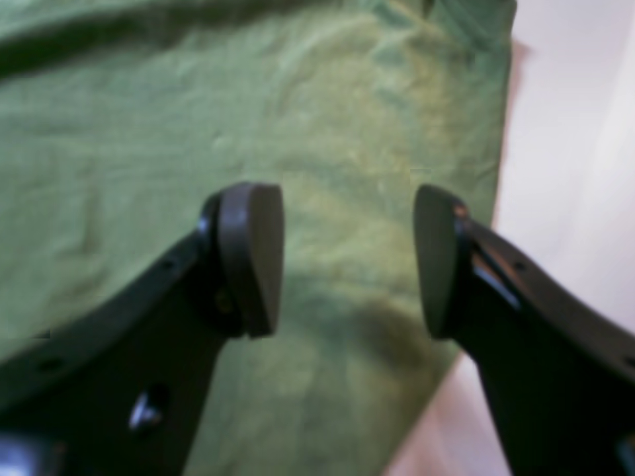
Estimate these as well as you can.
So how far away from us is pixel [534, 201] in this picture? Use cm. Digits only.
18.2
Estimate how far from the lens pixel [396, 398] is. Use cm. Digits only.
15.8
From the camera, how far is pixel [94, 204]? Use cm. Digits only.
16.8
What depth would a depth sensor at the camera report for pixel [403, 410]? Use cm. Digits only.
15.8
